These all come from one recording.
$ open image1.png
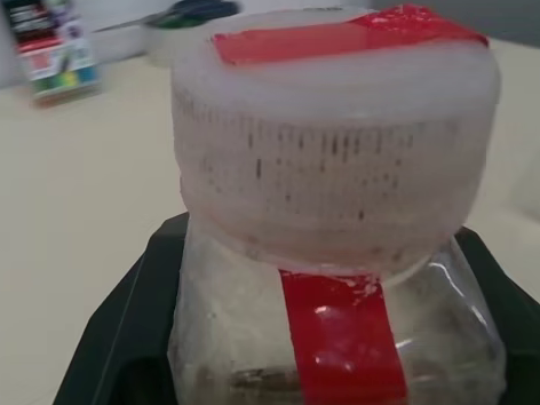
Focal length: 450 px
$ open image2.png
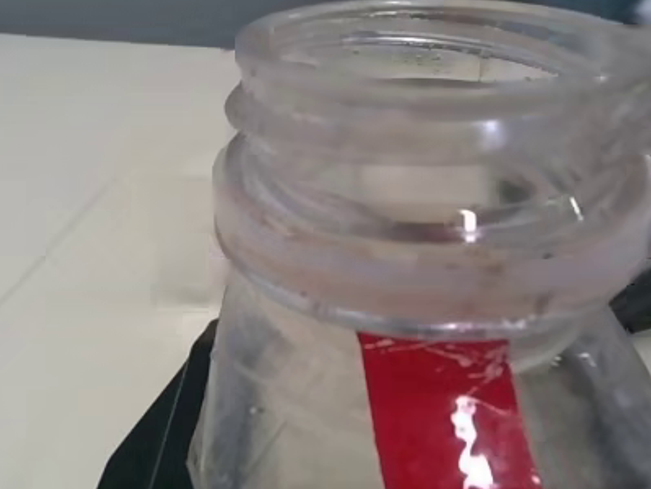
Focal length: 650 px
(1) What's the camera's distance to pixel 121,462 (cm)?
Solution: 6.7
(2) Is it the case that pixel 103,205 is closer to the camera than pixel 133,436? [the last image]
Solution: No
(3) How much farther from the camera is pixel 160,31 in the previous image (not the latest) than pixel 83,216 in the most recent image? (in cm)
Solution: 17.1
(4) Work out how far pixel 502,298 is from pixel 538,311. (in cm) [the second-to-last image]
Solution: 0.6
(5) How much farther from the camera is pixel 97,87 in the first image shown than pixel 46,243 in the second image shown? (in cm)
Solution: 15.9
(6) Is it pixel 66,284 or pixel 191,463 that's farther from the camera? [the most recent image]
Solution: pixel 66,284
